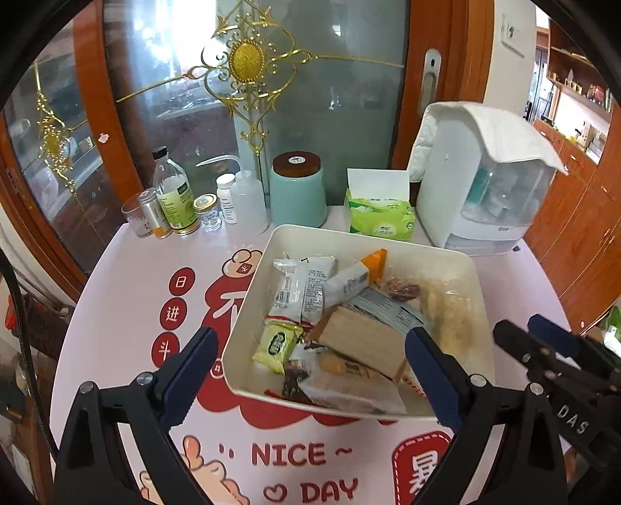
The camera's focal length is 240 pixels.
Which is farther from the spot the photo was taken from, the surface at (448, 145) or the surface at (168, 245)?
a. the surface at (448, 145)
b. the surface at (168, 245)
b.
Estimate how far from the lens the surface at (247, 160) is.
a. 0.171 m
b. 0.461 m
c. 0.104 m
d. 0.281 m
b.
How much is the distance from the surface at (247, 160) to the surface at (126, 377)?
a. 0.706 m
b. 1.050 m
c. 0.475 m
c.
Give me the range from the camera to the surface at (207, 77).
a. 0.154 m
b. 0.309 m
b.
depth of the surface at (278, 359)
a. 0.157 m
b. 0.279 m
b.
Camera-to-surface at (510, 281) range?
a. 0.196 m
b. 0.101 m
c. 0.745 m
d. 0.382 m
d.
